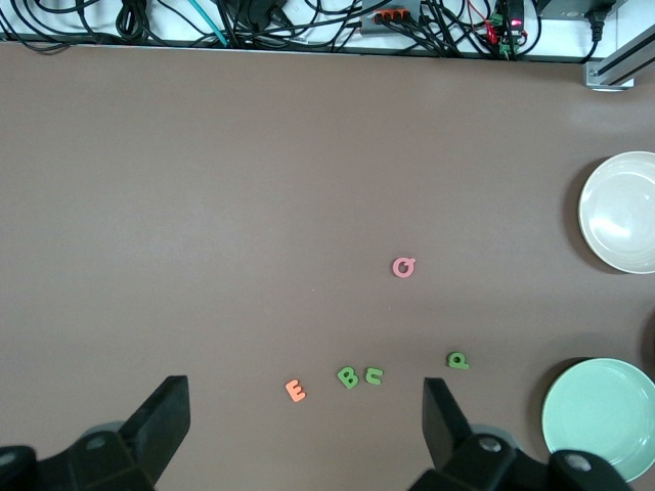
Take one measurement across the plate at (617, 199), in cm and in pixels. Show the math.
Real size ≈ 18.4 cm
Edges: (617, 155), (617, 268)
Size in pixels = 268 - 155 = 113 px
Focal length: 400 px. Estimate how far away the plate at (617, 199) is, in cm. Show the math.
Depth = focal length × real size / size in pixels = 400 × 18.4 / 113 = 65.1 cm
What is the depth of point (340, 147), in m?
0.65
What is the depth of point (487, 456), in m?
0.10
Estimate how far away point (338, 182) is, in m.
0.65
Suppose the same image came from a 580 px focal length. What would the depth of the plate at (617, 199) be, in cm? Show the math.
Depth = focal length × real size / size in pixels = 580 × 18.4 / 113 = 94.4 cm
